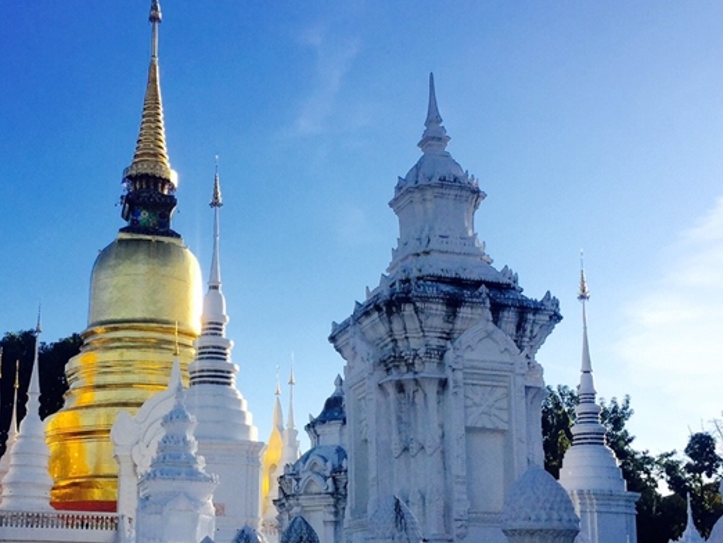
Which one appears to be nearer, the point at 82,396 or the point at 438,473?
the point at 438,473

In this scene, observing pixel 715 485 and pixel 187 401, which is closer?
pixel 187 401

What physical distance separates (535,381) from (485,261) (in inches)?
70.9

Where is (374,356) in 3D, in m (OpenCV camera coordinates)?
(0.17, 1.13, 14.12)

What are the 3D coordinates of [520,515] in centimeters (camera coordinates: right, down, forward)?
(72, 112, 487)

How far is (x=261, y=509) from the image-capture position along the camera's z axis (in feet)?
107

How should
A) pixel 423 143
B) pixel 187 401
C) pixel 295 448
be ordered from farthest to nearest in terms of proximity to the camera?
1. pixel 295 448
2. pixel 187 401
3. pixel 423 143

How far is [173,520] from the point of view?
21124 millimetres

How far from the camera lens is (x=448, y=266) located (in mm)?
14397

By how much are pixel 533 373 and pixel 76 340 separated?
43678 mm

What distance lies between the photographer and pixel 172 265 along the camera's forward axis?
40667mm

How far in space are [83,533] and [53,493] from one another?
19.3 feet

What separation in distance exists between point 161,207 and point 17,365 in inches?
506

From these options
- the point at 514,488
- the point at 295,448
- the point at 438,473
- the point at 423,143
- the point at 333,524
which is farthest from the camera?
the point at 295,448

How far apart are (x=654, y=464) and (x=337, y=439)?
25558mm

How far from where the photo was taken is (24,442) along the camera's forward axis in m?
32.7

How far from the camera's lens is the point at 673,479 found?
45369 millimetres

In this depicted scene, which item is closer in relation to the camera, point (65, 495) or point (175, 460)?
point (175, 460)

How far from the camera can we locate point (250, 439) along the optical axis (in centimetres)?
3130

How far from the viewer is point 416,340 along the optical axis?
13.7 m

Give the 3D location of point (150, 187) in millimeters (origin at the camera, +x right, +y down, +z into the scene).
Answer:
(-8700, -3458, 43634)

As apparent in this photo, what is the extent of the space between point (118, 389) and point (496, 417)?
24.8 metres

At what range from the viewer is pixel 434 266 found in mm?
14349
